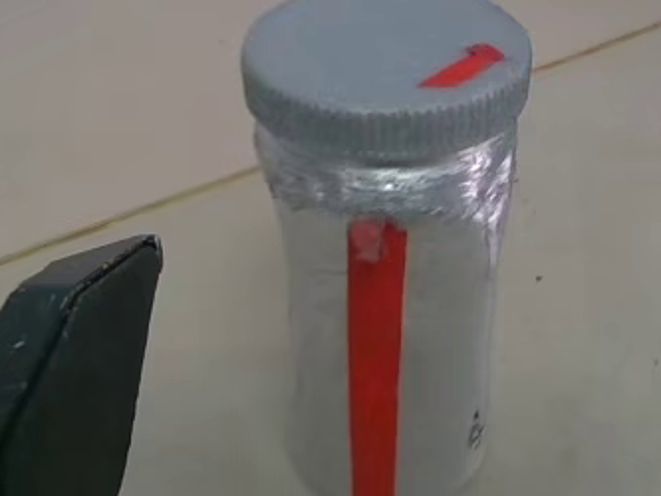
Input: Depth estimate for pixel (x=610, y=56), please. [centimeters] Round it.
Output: About 33 centimeters.
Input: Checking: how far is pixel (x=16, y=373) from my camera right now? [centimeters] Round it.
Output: About 7 centimeters.
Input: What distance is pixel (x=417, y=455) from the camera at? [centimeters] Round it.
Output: About 17 centimeters.
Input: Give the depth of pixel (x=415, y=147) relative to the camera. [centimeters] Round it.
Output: About 13 centimeters.
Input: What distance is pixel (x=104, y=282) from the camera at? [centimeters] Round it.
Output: About 8 centimeters.
